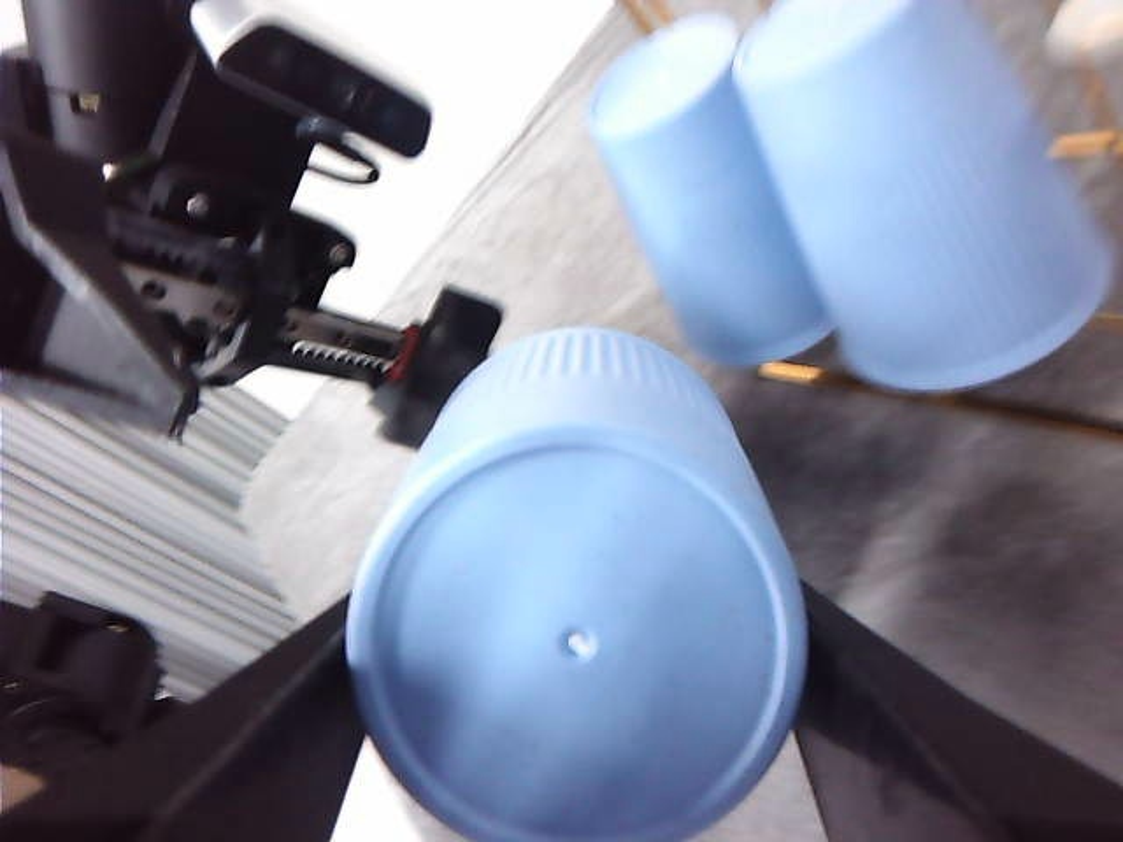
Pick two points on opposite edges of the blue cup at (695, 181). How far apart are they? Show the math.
True span ~ 12.5 cm
Opposite edges: (650, 38), (753, 364)
Apparent span = sqrt((753 - 650)**2 + (364 - 38)**2) = 342 px
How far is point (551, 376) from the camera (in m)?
0.111
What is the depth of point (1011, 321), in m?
0.226
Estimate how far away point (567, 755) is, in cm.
9.7
